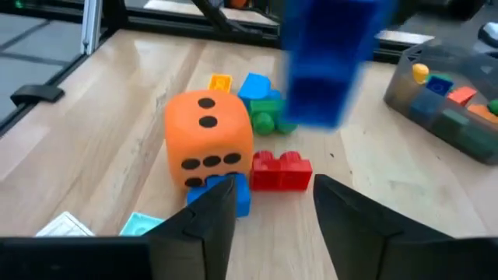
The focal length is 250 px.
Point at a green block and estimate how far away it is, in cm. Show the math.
Pixel: (450, 121)
Endpoints: (438, 136), (458, 113)
Size in pixels = sqrt((458 - 438)^2 + (136 - 113)^2) = 30 px
Real size ≈ 4.0 cm
Depth = focal length * real size / size in pixels = 250 * 4.0 / 30 = 33.3 cm
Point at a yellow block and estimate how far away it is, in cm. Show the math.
Pixel: (220, 82)
Endpoints: (210, 80), (230, 84)
Size in pixels = sqrt((230 - 210)^2 + (84 - 80)^2) = 20 px
Real size ≈ 3.1 cm
Depth = focal length * real size / size in pixels = 250 * 3.1 / 20 = 38.8 cm
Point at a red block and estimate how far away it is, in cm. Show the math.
Pixel: (282, 174)
Endpoints: (250, 171), (312, 171)
Size in pixels = 312 - 250 = 62 px
Real size ≈ 6.5 cm
Depth = focal length * real size / size in pixels = 250 * 6.5 / 62 = 26.2 cm
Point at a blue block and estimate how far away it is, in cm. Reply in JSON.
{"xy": [331, 28], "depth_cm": 10.9}
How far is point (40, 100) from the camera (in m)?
0.342
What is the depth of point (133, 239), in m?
0.035
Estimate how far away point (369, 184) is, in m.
0.298
